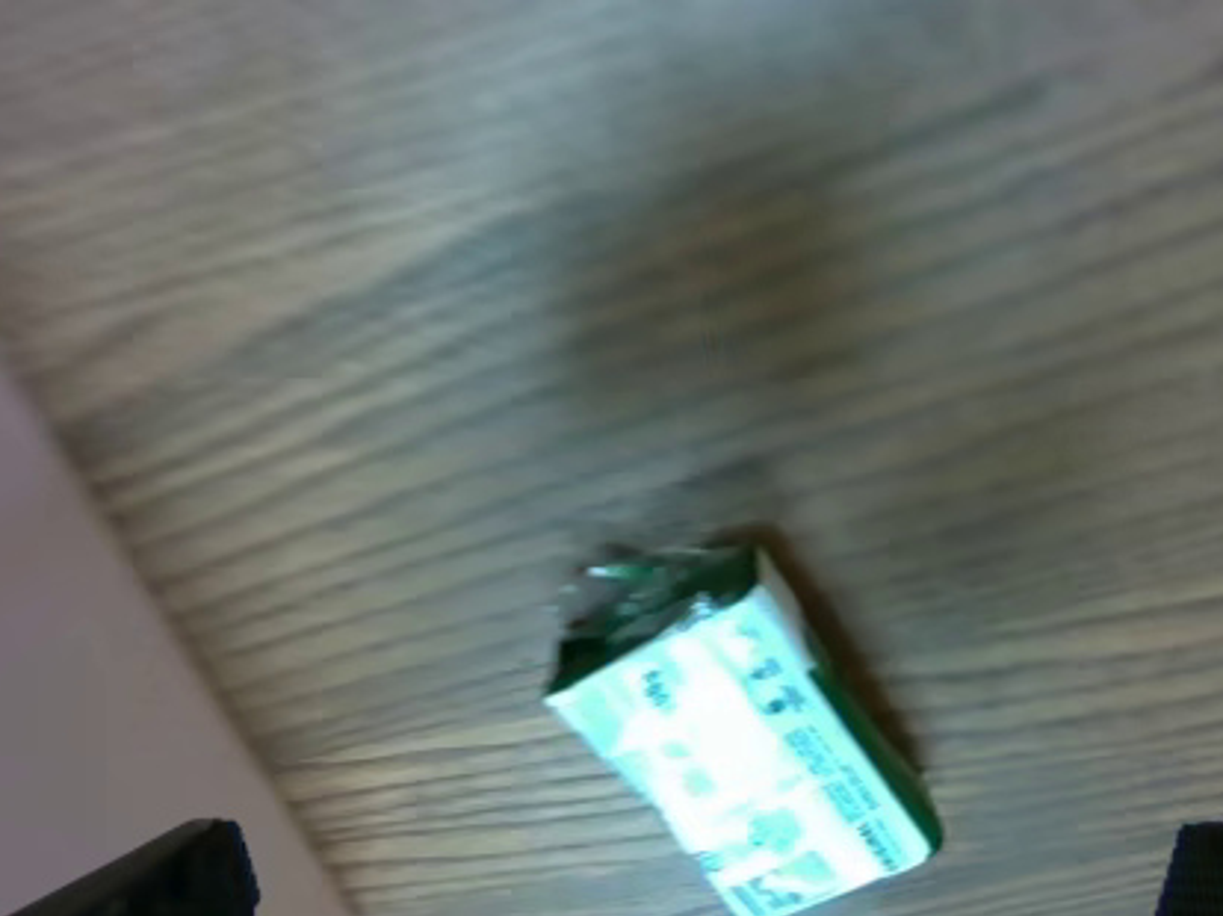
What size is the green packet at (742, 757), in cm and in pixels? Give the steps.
True size ≈ 9.5 cm
Endpoints: (614, 566), (835, 894)
Size in pixels = √((835 − 614)² + (894 − 566)²) = 396 px
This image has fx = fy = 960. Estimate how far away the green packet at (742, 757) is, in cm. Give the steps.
Distance = focal length × true size ÷ size in pixels = 960 × 9.5 ÷ 396 = 23.0 cm
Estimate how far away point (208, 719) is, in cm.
24.2
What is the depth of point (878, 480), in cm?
22.0
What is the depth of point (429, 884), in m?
0.274
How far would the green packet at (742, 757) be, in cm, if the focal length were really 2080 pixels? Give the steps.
Distance = focal length × true size ÷ size in pixels = 2080 × 9.5 ÷ 396 = 49.9 cm
